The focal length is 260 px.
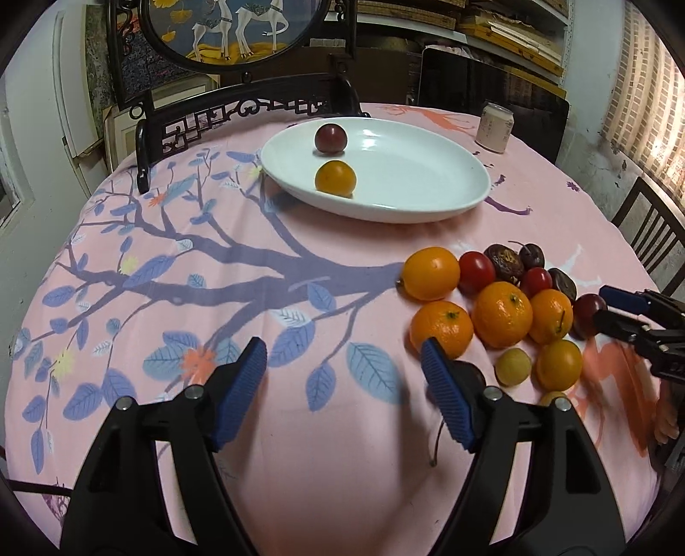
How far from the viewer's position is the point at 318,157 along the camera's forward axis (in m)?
0.300

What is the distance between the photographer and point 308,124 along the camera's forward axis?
0.322 m

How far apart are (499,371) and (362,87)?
117.7 centimetres

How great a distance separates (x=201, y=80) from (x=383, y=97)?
2.623ft

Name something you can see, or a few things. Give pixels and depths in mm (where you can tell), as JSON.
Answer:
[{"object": "orange fruit", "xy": [335, 178], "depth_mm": 215}, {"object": "white oval dish", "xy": [428, 201]}, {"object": "pink-clothed desk", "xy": [300, 471], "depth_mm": 103}, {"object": "plum", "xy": [330, 138], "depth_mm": 278}]

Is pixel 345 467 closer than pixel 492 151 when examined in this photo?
Yes

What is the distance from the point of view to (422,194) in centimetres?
25.8

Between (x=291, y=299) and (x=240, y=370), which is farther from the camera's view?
(x=291, y=299)

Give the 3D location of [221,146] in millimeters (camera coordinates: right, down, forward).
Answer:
(-181, -186, 333)

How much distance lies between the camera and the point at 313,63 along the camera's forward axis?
84.5 cm

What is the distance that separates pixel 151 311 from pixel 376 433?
0.571 feet

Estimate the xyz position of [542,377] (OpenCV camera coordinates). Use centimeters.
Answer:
(13.2, 7.0, 12.6)

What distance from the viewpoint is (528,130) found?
129.4cm

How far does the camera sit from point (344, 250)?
205 mm

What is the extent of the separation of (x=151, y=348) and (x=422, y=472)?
0.599ft

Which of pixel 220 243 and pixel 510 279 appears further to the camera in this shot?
pixel 220 243

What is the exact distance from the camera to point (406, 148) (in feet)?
1.101

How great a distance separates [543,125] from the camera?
45.01 inches
